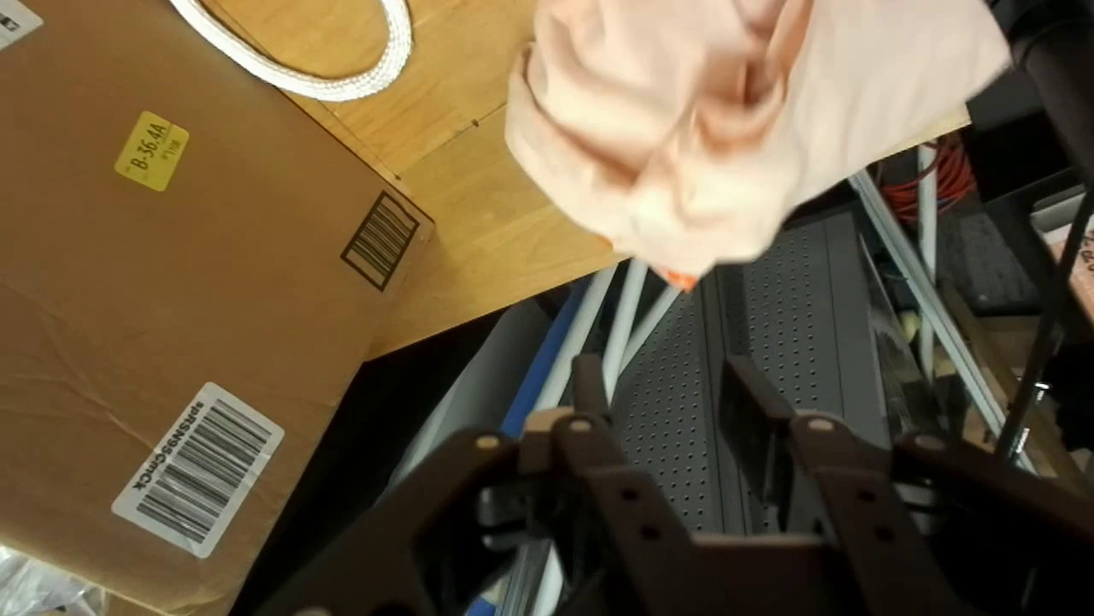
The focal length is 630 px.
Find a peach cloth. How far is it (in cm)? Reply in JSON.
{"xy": [701, 108], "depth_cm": 32.9}
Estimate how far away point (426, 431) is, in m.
1.148
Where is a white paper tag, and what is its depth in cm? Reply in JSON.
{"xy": [180, 499], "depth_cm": 30.6}
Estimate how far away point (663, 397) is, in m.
1.097
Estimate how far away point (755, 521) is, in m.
0.846
